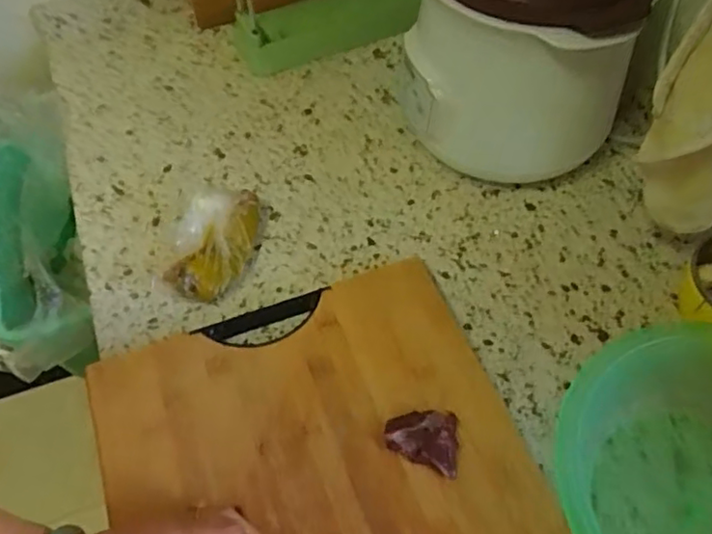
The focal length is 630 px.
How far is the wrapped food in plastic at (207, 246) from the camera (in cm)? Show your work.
Opposite edges: (230, 192), (199, 301)
Real span ≈ 10.5 cm
Span in pixels = √((230 - 199)² + (301 - 192)²) = 113 px
Distance = focal length · real span / span in pixels = 630 · 10.5 / 113 = 58.5 cm
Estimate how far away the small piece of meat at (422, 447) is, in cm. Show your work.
Opposite edges: (384, 442), (458, 442)
Real span ≈ 5.3 cm
Span in pixels = 458 - 384 = 74 px
Distance = focal length · real span / span in pixels = 630 · 5.3 / 74 = 45.1 cm
